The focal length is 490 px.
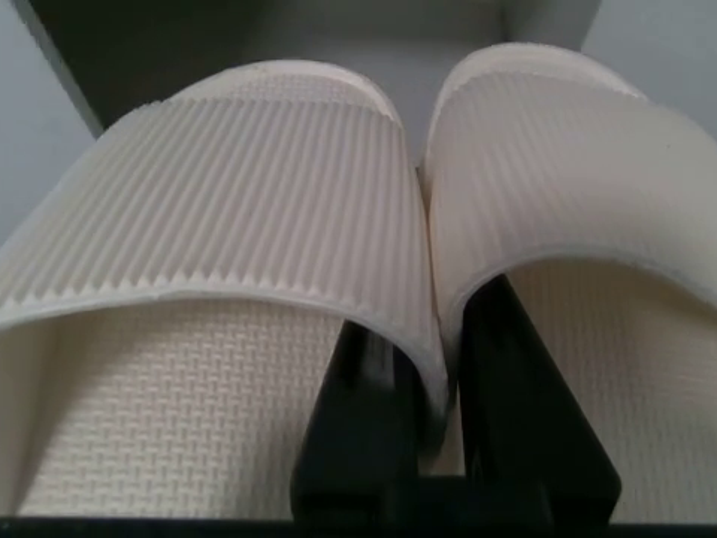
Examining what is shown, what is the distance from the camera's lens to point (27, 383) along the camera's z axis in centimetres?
11.8

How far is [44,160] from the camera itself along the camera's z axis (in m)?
0.322

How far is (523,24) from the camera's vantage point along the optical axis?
36.5cm

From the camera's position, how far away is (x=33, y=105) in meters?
0.286

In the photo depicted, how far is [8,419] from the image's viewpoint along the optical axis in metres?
0.118

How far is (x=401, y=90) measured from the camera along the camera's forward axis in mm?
434

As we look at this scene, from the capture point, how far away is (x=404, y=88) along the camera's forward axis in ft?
1.426

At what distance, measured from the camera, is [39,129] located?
0.986 feet
